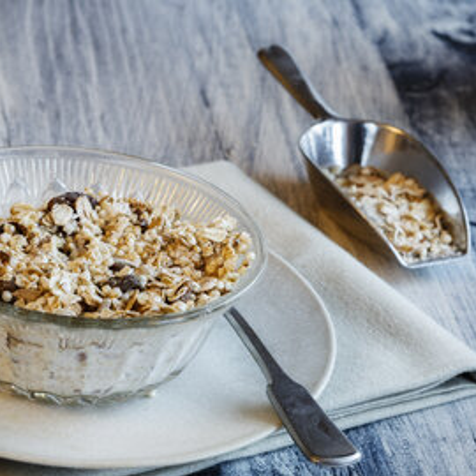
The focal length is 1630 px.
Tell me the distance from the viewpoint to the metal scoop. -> 794 mm
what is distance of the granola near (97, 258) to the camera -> 597 mm
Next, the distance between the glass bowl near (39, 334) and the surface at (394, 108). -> 385 mm
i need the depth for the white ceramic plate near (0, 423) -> 570 mm
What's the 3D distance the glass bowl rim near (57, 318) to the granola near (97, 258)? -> 58 mm
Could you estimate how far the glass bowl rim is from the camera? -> 546 mm
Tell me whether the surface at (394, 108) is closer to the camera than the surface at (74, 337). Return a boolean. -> false
